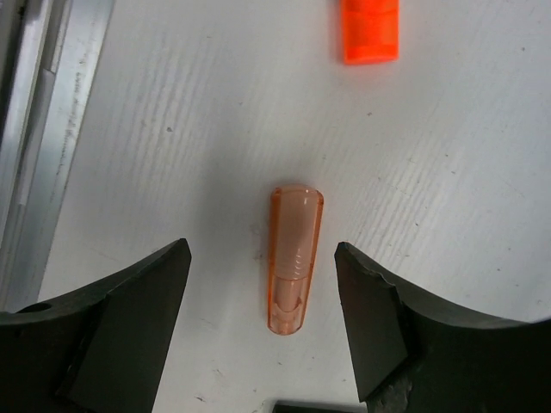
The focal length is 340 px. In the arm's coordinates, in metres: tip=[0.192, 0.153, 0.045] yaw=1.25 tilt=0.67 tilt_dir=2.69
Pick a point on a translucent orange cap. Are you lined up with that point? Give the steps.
Translucent orange cap: at (294, 268)
Where the gripper would land if it went straight down: (257, 228)
Error right in the image ≈ 0.019 m
Error up in the image ≈ -0.020 m
Image right, in the arm's axes = (cos(yaw), sin(yaw)) = (cos(1.25), sin(1.25)) = (0.315, 0.949)
Image up, in the arm's axes = (-sin(yaw), cos(yaw)) = (-0.949, 0.315)
Move = error right · image right + error up · image up = 0.019 · (0.315, 0.949) + (-0.020) · (-0.949, 0.315) = (0.025, 0.012) m
New position = tip + move = (0.192, 0.153) + (0.025, 0.012) = (0.217, 0.165) m
Length of the move = √(0.025² + 0.012²) = 0.028 m
Lined up (within 0.02 m)? 0.028 ≥ 0.02, so no
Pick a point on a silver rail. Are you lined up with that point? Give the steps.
Silver rail: at (43, 113)
Where the gripper would land if it went straight down: (257, 228)
Error right in the image ≈ -0.104 m
Error up in the image ≈ 0.058 m
Image right, in the arm's axes = (cos(yaw), sin(yaw)) = (cos(1.25), sin(1.25)) = (0.315, 0.949)
Image up, in the arm's axes = (-sin(yaw), cos(yaw)) = (-0.949, 0.315)
Move = error right · image right + error up · image up = -0.104 · (0.315, 0.949) + 0.058 · (-0.949, 0.315) = (-0.088, -0.080) m
New position = tip + move = (0.192, 0.153) + (-0.088, -0.080) = (0.104, 0.073) m
Length of the move = √((-0.088)² + (-0.080)²) = 0.119 m
Lined up (within 0.02 m)? 0.119 ≥ 0.02, so no
